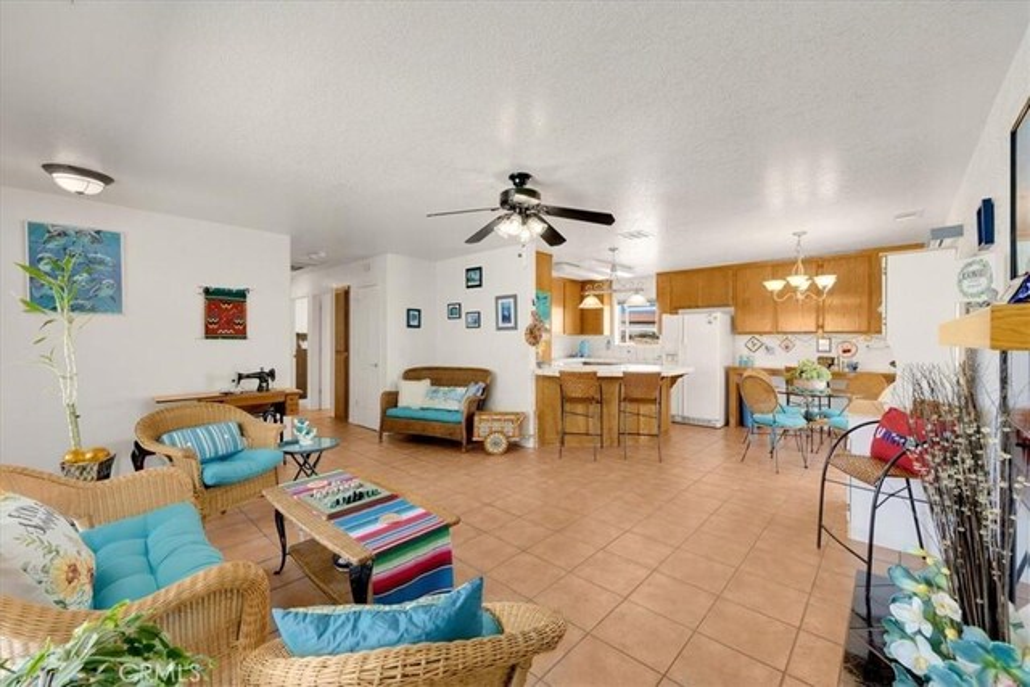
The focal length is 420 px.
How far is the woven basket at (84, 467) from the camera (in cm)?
269.7
